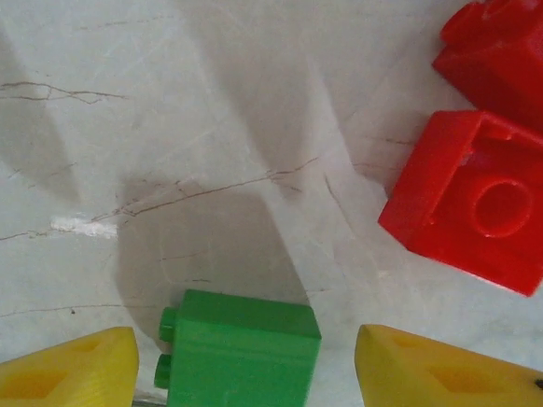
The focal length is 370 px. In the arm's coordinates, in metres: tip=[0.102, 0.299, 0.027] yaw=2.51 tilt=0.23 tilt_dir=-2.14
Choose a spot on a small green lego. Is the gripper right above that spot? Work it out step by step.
Small green lego: pixel (239, 366)
Spot straight below the gripper: (246, 337)
Error right in the picture ≈ -0.002 m
Error up in the picture ≈ -0.009 m
Picture right, in the arm's axes = (cos(yaw), sin(yaw)) = (cos(2.51), sin(2.51)) = (-0.807, 0.590)
Picture up, in the arm's axes = (-sin(yaw), cos(yaw)) = (-0.590, -0.807)
Move = error right * picture right + error up * picture up = -0.002 * (-0.807, 0.590) + (-0.009) * (-0.590, -0.807) = (0.007, 0.006) m
New position = tip + move = (0.102, 0.299) + (0.007, 0.006) = (0.109, 0.305) m
Distance to move = sqrt(0.007^2 + 0.006^2) = 0.009 m
Lined up (within 0.02 m)? 0.009 < 0.02, so yes
